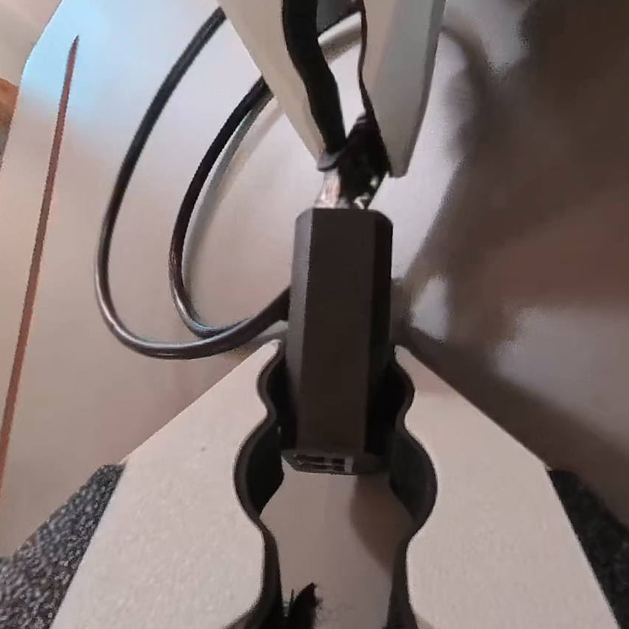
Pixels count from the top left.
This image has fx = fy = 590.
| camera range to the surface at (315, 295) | 12.0 centimeters |
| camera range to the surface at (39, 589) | 7.0 centimeters |
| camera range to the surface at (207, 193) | 29.4 centimeters |
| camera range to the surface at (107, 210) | 37.6 centimeters |
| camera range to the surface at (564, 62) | 16.6 centimeters |
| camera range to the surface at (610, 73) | 15.4 centimeters |
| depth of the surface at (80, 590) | 7.0 centimeters |
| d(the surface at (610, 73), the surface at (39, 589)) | 16.3 centimeters |
